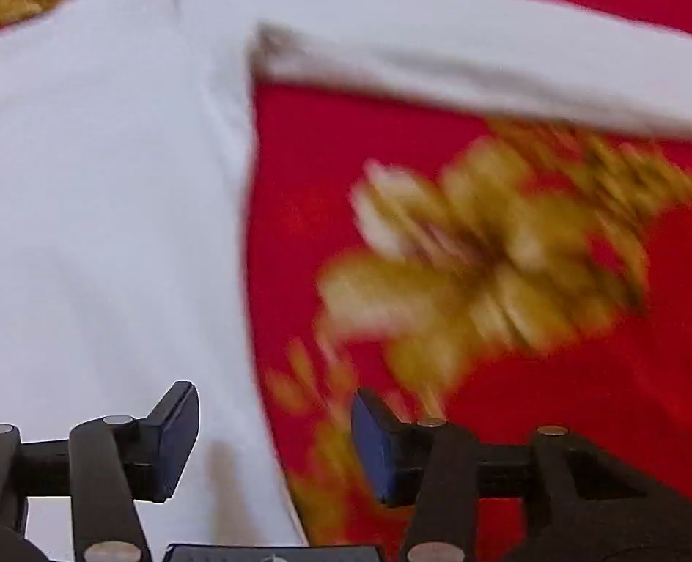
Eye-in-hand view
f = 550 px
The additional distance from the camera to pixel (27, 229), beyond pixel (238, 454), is 6 cm.
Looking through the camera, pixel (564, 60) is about 30 cm away.
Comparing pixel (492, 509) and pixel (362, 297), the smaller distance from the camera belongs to pixel (492, 509).
